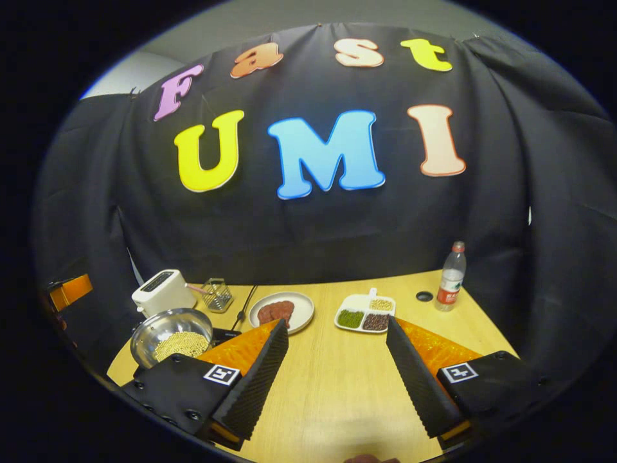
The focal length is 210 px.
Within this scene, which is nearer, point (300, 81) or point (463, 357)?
point (463, 357)

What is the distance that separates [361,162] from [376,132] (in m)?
0.129

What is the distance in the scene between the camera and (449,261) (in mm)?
436

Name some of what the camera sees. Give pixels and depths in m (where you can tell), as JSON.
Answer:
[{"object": "divided tray", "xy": [366, 314], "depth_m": 0.515}, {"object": "pot", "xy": [171, 337]}, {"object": "wooden table", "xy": [335, 386], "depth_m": 0.313}, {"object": "cooktop", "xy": [223, 334], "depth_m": 0.446}, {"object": "plastic bottle", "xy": [451, 278], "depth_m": 0.425}, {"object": "dark cap", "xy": [424, 296], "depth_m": 0.540}]

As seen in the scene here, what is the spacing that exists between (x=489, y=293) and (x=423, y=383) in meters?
0.933

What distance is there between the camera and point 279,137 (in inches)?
24.86

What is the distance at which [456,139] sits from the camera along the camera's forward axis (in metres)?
0.518

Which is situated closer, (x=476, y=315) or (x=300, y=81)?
(x=476, y=315)

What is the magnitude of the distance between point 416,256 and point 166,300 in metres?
0.906

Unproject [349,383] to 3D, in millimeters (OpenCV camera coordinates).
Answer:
(71, 358, 312)

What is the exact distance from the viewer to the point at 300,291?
715mm

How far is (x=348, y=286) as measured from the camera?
702 mm

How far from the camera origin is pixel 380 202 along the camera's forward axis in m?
0.649

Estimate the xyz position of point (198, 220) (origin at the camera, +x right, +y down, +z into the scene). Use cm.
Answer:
(-45.5, -5.4, 76.3)

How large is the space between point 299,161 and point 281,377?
2.290 feet

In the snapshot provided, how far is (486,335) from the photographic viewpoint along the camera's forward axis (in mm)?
301

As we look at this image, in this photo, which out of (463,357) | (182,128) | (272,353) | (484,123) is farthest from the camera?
(182,128)

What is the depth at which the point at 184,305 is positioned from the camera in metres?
0.618
